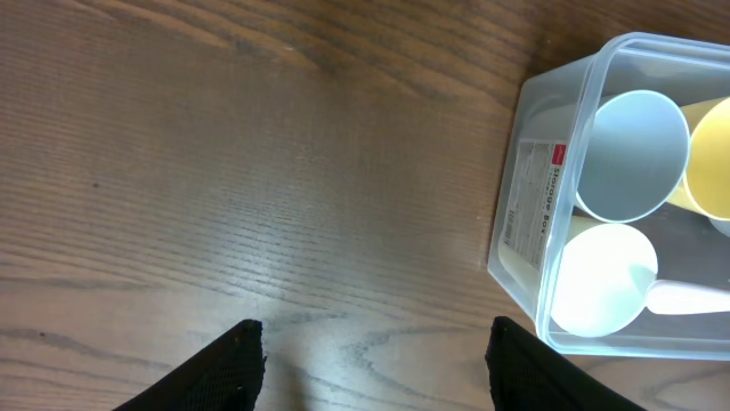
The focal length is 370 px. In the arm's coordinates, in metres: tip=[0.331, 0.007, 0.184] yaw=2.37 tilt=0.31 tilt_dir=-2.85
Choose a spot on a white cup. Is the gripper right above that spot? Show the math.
White cup: pixel (609, 264)
Spot straight below the gripper: (327, 203)
Offset right in the picture: about 0.168 m
Offset up in the picture: about -0.024 m
Picture right, in the arm's axes = (cos(yaw), sin(yaw)) = (cos(2.37), sin(2.37)) = (-0.717, 0.697)
Picture up, in the arm's axes = (-sin(yaw), cos(yaw)) = (-0.697, -0.717)
Move = offset right * picture right + offset up * picture up = 0.168 * (-0.717, 0.697) + (-0.024) * (-0.697, -0.717) = (-0.104, 0.134) m
New position = tip + move = (0.331, 0.007) + (-0.104, 0.134) = (0.227, 0.141) m
Length of the move = sqrt((-0.104)^2 + 0.134^2) = 0.170 m
Lined up (within 0.02 m)? 0.170 >= 0.02, so no
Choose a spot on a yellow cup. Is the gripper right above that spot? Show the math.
Yellow cup: pixel (700, 194)
Spot straight below the gripper: (327, 203)
Offset right in the picture: about 0.227 m
Offset up in the picture: about 0.019 m
Picture right, in the arm's axes = (cos(yaw), sin(yaw)) = (cos(2.37), sin(2.37)) = (-0.717, 0.697)
Picture up, in the arm's axes = (-sin(yaw), cos(yaw)) = (-0.697, -0.717)
Move = offset right * picture right + offset up * picture up = 0.227 * (-0.717, 0.697) + 0.019 * (-0.697, -0.717) = (-0.176, 0.145) m
New position = tip + move = (0.331, 0.007) + (-0.176, 0.145) = (0.155, 0.152) m
Length of the move = sqrt((-0.176)^2 + 0.145^2) = 0.228 m
Lined up (within 0.02 m)? 0.228 >= 0.02, so no
